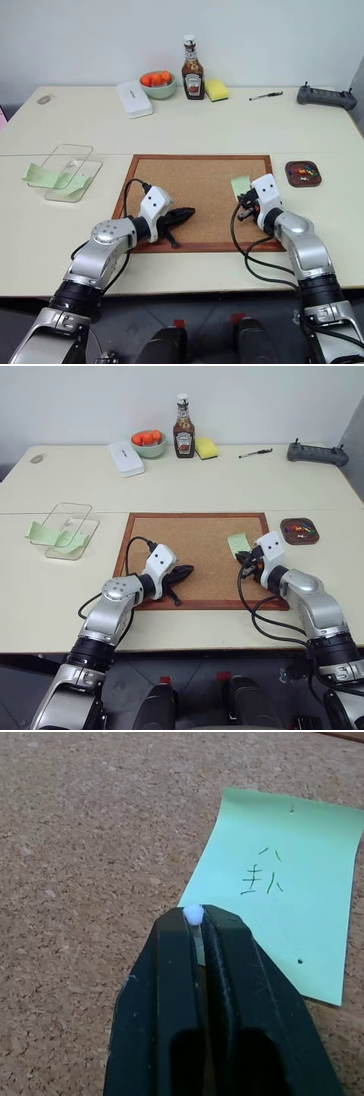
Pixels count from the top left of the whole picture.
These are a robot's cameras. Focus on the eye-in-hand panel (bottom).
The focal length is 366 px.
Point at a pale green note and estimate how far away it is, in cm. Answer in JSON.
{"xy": [286, 886], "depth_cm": 11.9}
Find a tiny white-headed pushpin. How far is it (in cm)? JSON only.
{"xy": [192, 913], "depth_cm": 9.9}
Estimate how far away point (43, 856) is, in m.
0.136
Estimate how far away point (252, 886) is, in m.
0.120
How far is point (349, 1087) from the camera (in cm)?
8.1
